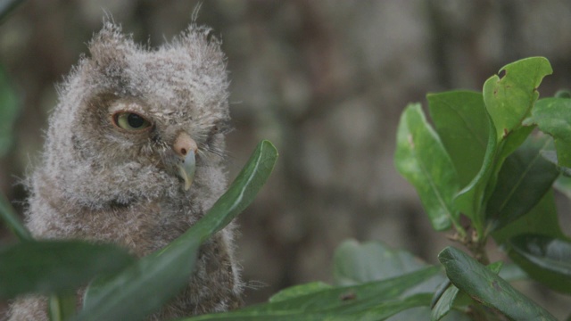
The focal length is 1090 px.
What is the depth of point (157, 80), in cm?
40.2
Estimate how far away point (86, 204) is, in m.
0.39
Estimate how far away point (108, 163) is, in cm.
39.6
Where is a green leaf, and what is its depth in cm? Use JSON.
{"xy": [426, 167], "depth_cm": 37.6}
